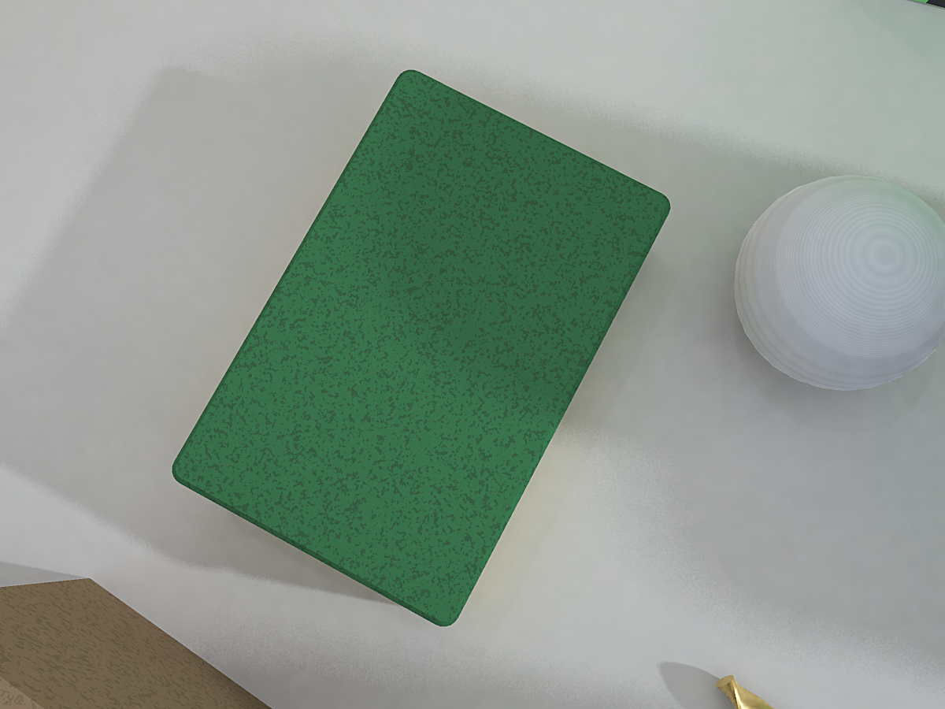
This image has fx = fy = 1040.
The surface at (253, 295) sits 230 millimetres from the camera.
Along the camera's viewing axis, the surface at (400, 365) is 197 millimetres out.
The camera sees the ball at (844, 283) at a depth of 188 millimetres.
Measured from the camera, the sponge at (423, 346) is 197 millimetres away.
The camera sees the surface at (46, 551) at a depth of 221 millimetres.
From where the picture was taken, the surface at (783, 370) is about 207 millimetres away.
